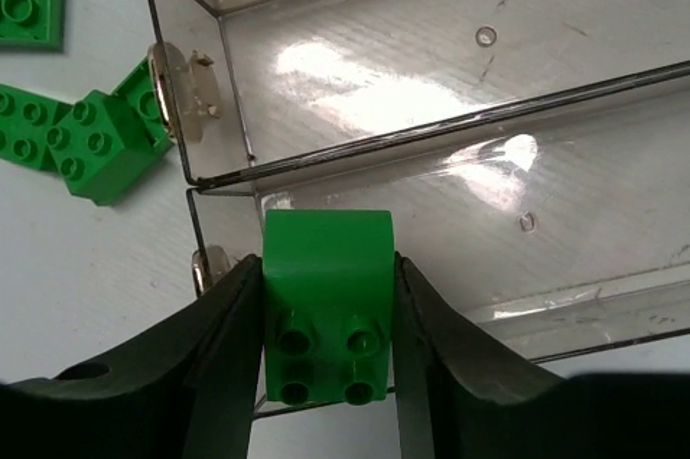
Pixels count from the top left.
How far apart are the jaw tips and the dark green lego at (329, 260) (centimetres)? 1.6 cm.
